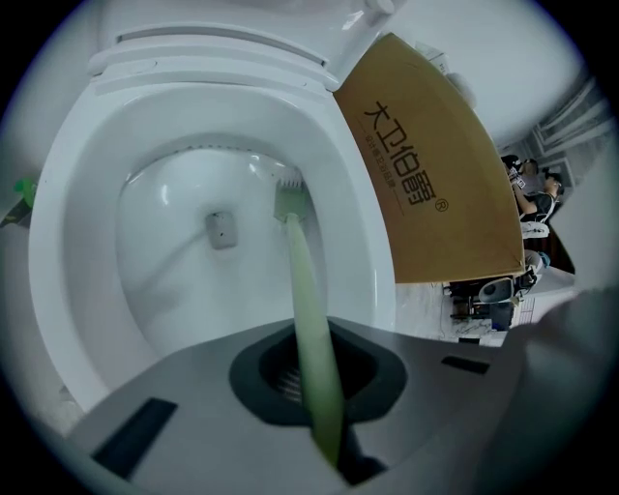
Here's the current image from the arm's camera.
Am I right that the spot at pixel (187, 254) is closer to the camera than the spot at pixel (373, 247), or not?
No.
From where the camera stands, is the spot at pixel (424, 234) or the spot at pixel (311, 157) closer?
spot at pixel (311, 157)
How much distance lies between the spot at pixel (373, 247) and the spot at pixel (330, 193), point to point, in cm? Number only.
8.6
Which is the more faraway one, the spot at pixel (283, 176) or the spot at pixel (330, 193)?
spot at pixel (283, 176)
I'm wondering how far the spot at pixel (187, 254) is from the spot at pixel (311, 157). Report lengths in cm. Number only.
29.8
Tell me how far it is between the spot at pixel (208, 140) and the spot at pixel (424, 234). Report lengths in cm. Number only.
52.2
